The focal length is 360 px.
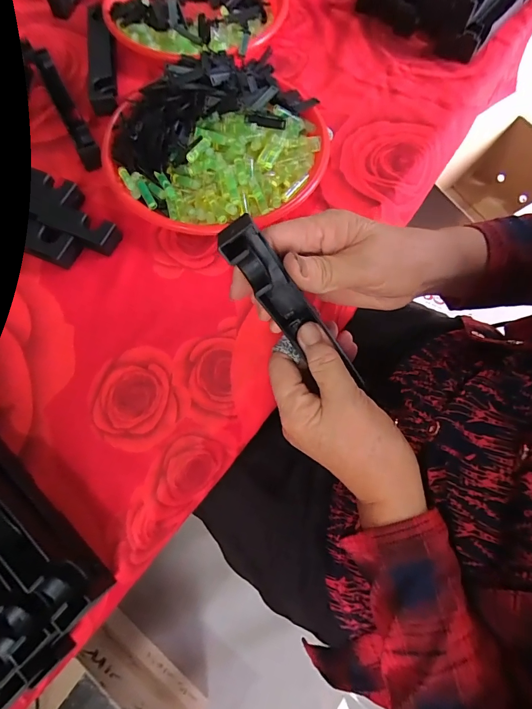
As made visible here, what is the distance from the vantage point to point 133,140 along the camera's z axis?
0.394 meters

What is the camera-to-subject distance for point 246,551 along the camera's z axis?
1.303 ft

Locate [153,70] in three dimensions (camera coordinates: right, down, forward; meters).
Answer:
(-0.150, -0.378, 0.480)

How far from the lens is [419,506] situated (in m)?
0.225

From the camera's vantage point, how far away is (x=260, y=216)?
38.3 cm

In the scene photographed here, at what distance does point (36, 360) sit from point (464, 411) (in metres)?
0.390

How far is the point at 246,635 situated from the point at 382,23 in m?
1.103

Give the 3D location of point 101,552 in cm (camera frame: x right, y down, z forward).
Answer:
(-14.1, 17.0, 31.0)

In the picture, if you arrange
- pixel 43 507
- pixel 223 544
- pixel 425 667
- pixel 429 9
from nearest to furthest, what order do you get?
1. pixel 425 667
2. pixel 43 507
3. pixel 223 544
4. pixel 429 9

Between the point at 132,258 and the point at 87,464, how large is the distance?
0.216 metres

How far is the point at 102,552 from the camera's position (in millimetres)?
310

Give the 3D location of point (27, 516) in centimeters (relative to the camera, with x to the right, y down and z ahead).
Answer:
(-18.4, 12.5, 27.9)

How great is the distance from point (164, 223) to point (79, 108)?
231 mm

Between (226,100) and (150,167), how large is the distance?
0.114m

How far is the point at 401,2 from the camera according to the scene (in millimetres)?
521

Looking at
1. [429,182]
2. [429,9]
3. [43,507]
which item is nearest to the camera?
[43,507]

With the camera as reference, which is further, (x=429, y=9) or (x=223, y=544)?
(x=429, y=9)

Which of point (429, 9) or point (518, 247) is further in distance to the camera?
point (429, 9)

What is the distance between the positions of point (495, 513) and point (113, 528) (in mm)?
298

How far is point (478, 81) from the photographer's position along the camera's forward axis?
509mm

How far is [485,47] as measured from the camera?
52.0cm

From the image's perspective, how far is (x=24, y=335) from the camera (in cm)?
36.5

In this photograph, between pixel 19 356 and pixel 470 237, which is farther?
pixel 19 356
